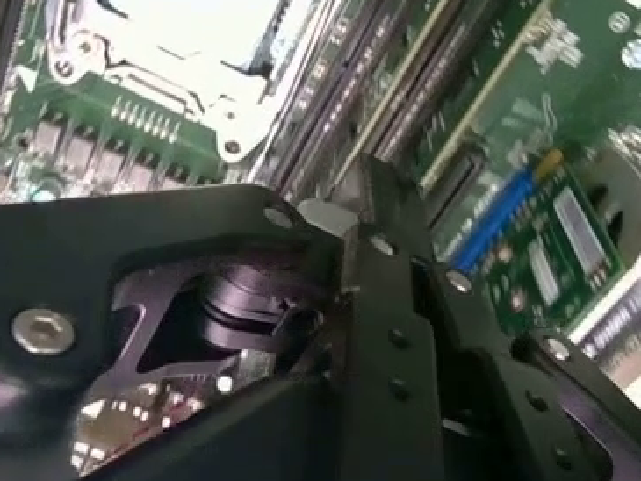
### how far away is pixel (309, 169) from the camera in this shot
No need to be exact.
About 23 cm.

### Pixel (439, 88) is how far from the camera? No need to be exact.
About 21 cm.

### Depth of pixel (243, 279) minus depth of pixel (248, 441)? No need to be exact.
About 3 cm.

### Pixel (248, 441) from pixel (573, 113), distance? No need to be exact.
About 17 cm.

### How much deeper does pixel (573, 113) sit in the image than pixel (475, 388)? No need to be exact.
About 11 cm.

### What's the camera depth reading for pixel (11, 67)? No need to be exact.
About 21 cm.

